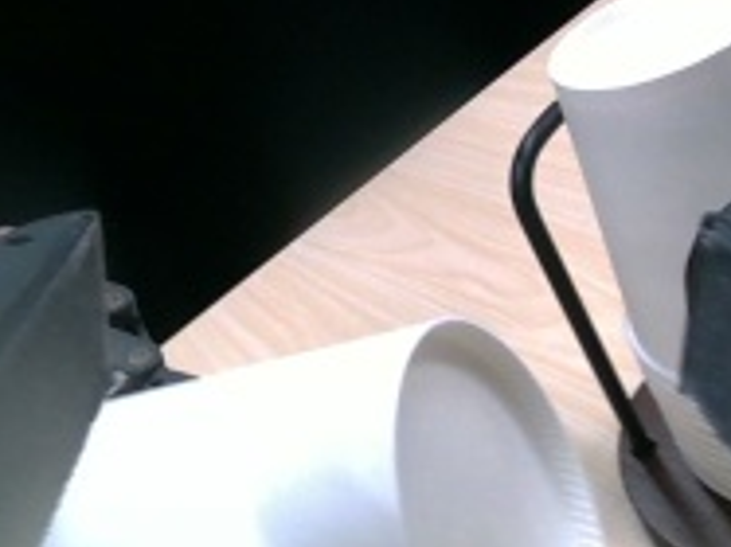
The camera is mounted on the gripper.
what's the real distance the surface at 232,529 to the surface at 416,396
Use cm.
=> ~2.7 cm
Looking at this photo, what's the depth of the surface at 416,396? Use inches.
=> I'd say 4.2 in.
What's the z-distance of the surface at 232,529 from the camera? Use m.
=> That's 0.105 m.
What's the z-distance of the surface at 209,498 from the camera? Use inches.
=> Maybe 4.3 in.
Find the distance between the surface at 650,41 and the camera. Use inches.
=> Its depth is about 7.9 in.
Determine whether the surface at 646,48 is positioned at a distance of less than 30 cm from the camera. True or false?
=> True.
